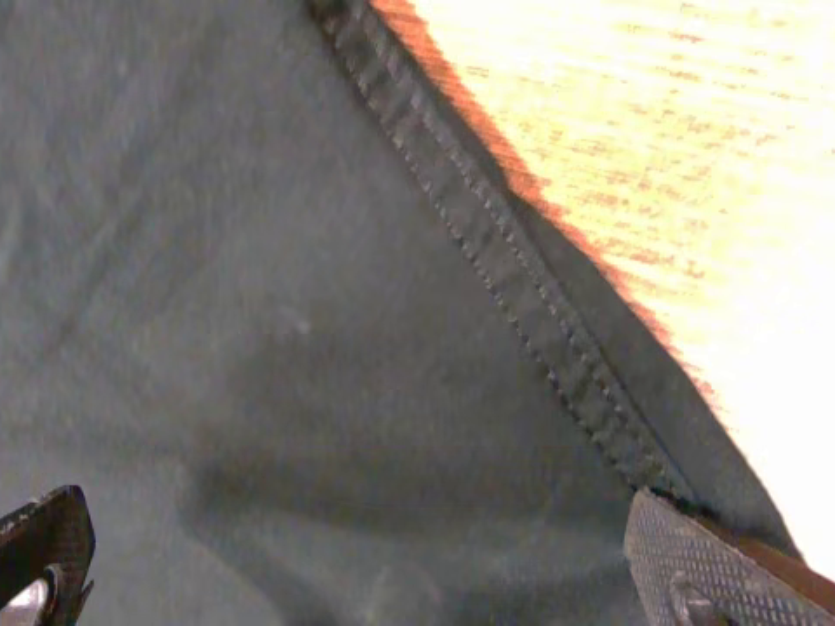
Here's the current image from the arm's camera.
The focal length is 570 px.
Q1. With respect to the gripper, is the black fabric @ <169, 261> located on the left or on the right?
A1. Left

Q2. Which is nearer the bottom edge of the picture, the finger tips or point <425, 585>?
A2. Point <425, 585>

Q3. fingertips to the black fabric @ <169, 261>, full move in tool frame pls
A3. Left: 1.6 in, then up: 1.3 in, then forward: 1.4 in

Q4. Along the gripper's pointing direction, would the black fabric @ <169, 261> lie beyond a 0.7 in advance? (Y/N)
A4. Y

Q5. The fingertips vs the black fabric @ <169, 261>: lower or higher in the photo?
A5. Lower

